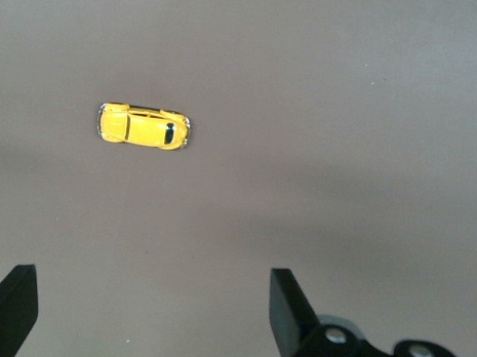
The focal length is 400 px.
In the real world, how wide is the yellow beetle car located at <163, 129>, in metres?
Roughly 0.045 metres.
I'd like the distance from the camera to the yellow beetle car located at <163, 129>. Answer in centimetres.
Roughly 46.6 centimetres.
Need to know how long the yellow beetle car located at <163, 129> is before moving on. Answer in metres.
Roughly 0.111 metres.
